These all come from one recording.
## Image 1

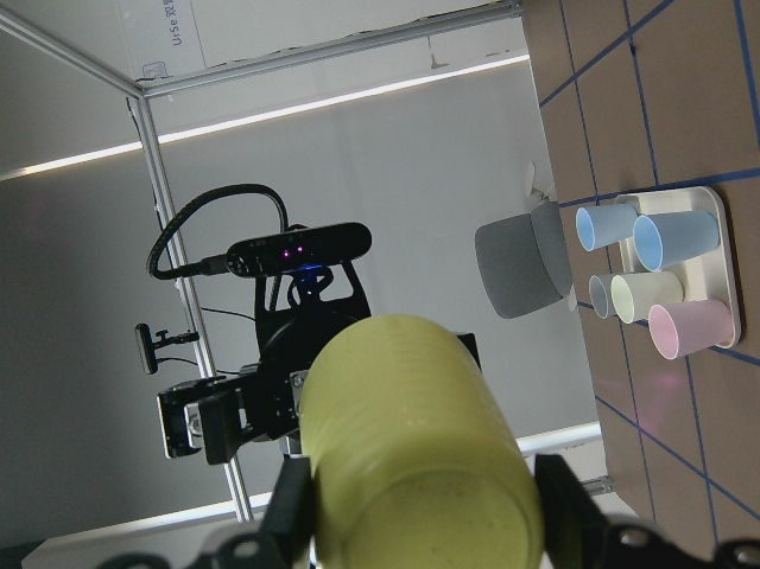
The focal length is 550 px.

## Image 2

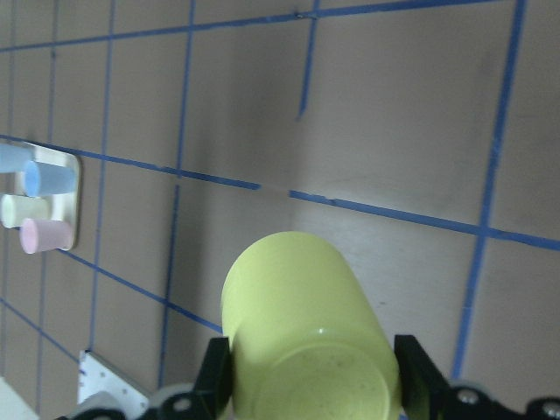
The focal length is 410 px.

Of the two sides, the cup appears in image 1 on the right.
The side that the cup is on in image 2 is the left.
